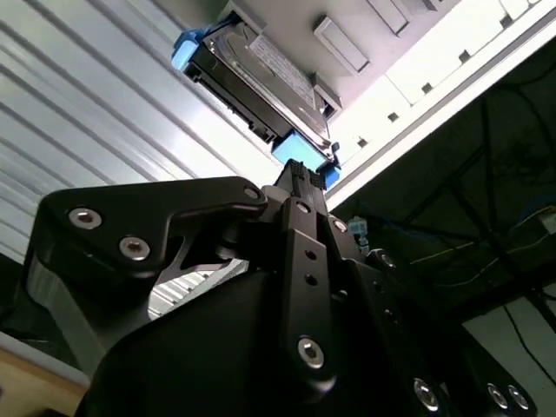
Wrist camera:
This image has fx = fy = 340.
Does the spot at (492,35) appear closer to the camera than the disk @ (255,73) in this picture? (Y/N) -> N.
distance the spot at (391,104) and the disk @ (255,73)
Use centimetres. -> 19.3 cm.
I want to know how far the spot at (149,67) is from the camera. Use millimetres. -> 333 mm.
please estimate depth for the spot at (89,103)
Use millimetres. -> 356 mm.
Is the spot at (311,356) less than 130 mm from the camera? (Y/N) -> Y.
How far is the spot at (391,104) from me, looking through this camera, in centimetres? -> 34.1 cm.
